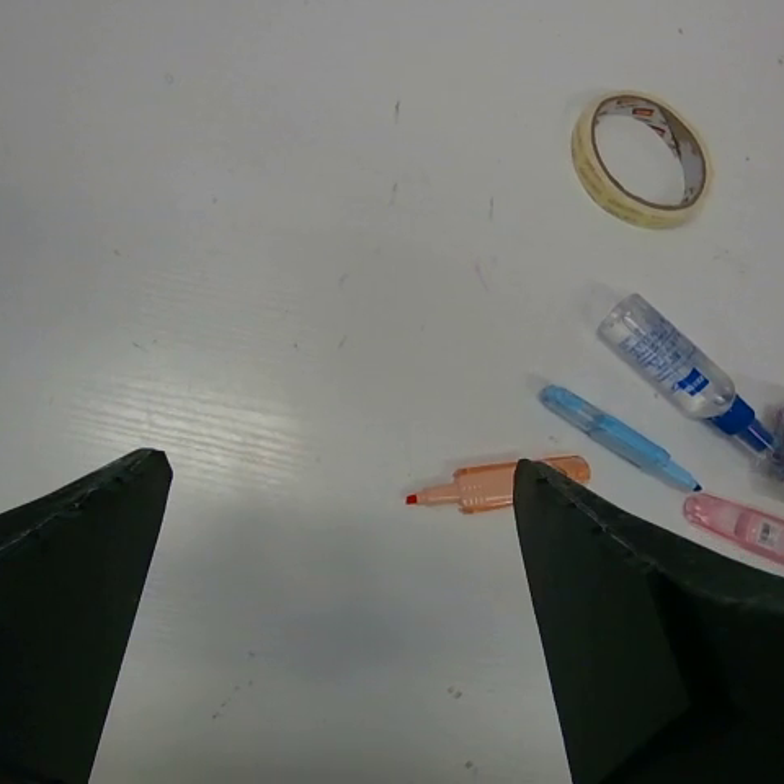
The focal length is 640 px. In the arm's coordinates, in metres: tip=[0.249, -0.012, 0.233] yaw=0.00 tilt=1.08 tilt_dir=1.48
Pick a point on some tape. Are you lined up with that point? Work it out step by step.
Tape: pixel (641, 106)
Going straight down, the gripper lands at: (284, 499)
Offset right in the picture ≈ 0.234 m
Offset up in the picture ≈ 0.269 m
Picture right, in the arm's axes = (cos(yaw), sin(yaw)) = (cos(0.00), sin(0.00)) = (1.000, 0.000)
Picture up, in the arm's axes = (-sin(yaw), cos(yaw)) = (0.000, 1.000)
Move = offset right × picture right + offset up × picture up = 0.234 × (1.000, 0.000) + 0.269 × (0.000, 1.000) = (0.234, 0.269) m
New position = tip + move = (0.249, -0.012) + (0.234, 0.269) = (0.483, 0.257) m
Distance to move = √(0.234² + 0.269²) = 0.357 m
Lined up (within 0.02 m)? 0.357 ≥ 0.02, so no
